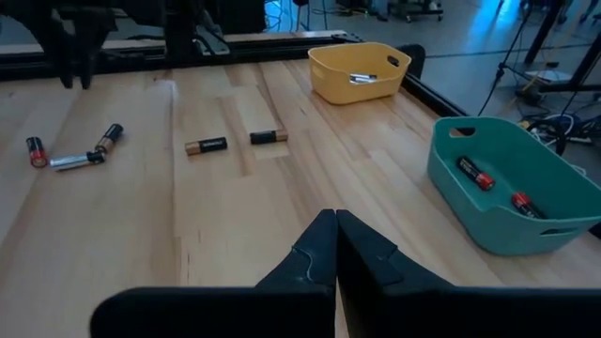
pixel <385, 113> depth value	18.5 inches.
farther from camera (pixel <105, 19> vs pixel <95, 279>)	Pixel <105, 19>.
pixel <500, 211> depth estimate	9.4 inches.
